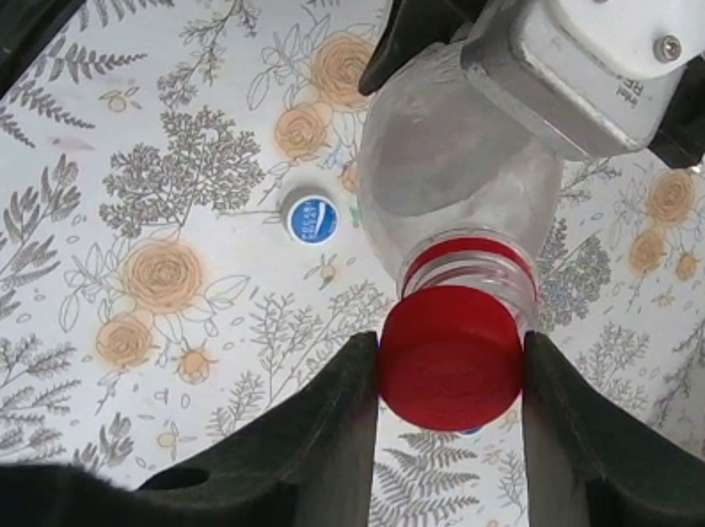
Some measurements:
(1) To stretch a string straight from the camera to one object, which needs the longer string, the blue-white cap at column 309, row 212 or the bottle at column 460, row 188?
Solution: the blue-white cap
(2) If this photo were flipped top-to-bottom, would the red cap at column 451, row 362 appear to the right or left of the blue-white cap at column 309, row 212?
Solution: right
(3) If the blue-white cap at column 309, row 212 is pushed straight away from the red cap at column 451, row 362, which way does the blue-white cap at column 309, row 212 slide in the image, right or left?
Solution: left
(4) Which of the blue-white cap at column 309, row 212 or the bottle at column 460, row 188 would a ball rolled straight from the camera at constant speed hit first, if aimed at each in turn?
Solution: the bottle
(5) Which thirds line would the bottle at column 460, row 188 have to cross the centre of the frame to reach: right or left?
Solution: left
